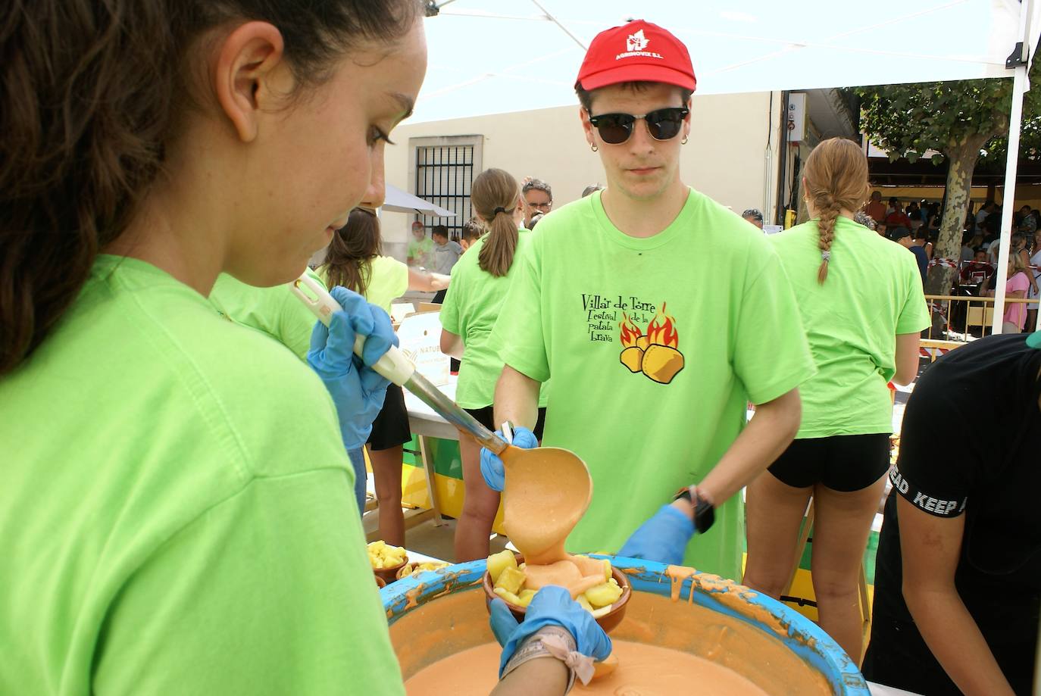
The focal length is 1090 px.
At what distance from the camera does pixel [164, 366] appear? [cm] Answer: About 63.7 centimetres
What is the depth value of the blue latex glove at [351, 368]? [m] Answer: About 1.238 metres
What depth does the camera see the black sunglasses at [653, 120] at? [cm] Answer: About 141.5 centimetres
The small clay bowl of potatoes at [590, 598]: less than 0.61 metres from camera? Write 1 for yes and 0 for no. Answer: 0
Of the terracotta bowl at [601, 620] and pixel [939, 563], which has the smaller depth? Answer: The terracotta bowl at [601, 620]
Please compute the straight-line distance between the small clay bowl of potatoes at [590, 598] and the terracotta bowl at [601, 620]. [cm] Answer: About 4.0 centimetres
